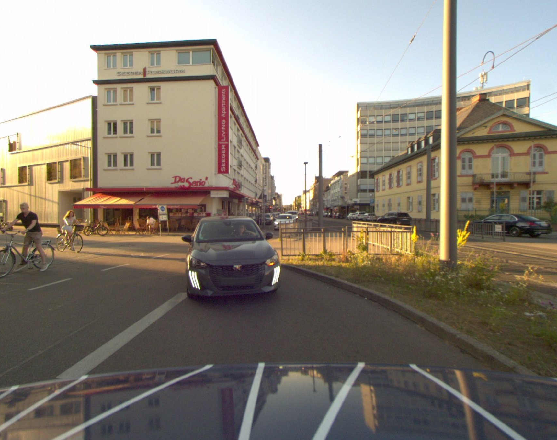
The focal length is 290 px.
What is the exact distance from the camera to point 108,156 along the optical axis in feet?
82.4

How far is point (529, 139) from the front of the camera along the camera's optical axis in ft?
98.0

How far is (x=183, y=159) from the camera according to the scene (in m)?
24.4

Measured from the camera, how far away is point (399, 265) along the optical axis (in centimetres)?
759

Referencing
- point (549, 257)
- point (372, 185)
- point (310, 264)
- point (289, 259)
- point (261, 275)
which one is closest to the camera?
point (261, 275)

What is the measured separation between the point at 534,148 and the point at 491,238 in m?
17.9

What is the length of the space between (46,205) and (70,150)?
263 inches

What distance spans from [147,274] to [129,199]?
17.6 metres

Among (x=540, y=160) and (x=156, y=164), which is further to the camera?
(x=540, y=160)

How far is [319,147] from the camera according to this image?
71.4 ft

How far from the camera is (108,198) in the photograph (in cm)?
2306

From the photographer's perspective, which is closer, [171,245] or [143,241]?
[171,245]

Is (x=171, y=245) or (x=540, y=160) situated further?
(x=540, y=160)

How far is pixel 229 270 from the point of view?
187 inches

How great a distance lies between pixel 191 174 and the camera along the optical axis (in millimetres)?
24485

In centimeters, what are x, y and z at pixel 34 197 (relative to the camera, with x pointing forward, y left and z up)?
(2892, 2539, 230)

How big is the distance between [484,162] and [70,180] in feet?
133

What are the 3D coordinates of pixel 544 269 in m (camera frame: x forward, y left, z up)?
(8.38, -7.05, -1.34)

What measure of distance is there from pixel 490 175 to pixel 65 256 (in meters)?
36.1

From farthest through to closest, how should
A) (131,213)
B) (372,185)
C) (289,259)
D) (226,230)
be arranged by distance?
(372,185) → (131,213) → (289,259) → (226,230)

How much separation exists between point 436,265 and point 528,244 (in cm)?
1113

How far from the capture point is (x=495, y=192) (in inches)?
1281

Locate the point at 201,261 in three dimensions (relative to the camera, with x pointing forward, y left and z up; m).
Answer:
(4.97, 1.35, -0.71)
